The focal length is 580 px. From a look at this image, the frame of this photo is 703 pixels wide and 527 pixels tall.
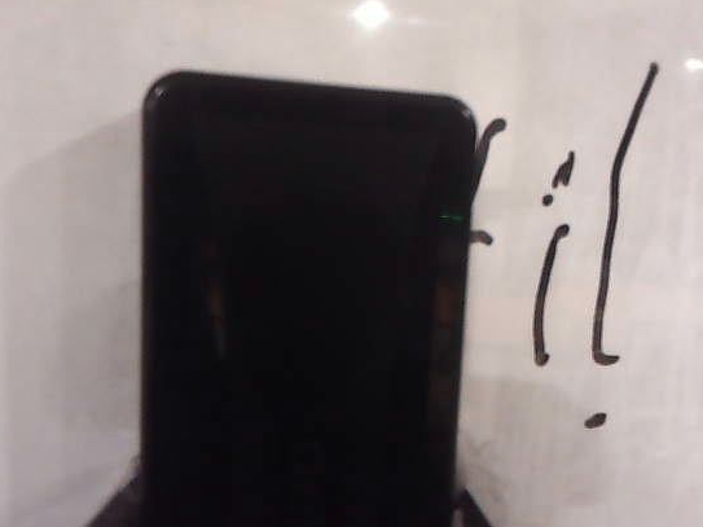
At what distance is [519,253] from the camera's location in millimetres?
131

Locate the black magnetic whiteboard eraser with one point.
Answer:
(306, 320)

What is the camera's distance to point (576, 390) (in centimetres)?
14.2

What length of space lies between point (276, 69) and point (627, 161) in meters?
0.086

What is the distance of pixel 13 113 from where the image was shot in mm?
92

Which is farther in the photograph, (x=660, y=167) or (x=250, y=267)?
(x=660, y=167)

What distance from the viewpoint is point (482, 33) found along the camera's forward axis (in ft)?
0.397

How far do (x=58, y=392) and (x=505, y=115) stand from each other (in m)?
0.102

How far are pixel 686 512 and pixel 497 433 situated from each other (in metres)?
0.070

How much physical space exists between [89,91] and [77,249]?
0.026m

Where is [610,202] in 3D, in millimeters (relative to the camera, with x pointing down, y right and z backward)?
(-14, 61, -138)

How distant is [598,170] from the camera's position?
0.446 ft

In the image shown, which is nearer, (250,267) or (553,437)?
(250,267)

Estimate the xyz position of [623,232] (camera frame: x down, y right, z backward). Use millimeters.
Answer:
(-7, 65, -141)

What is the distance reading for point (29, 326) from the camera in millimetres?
97

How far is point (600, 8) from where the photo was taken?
0.432ft

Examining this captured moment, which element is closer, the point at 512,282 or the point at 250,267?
the point at 250,267

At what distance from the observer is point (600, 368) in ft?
0.471
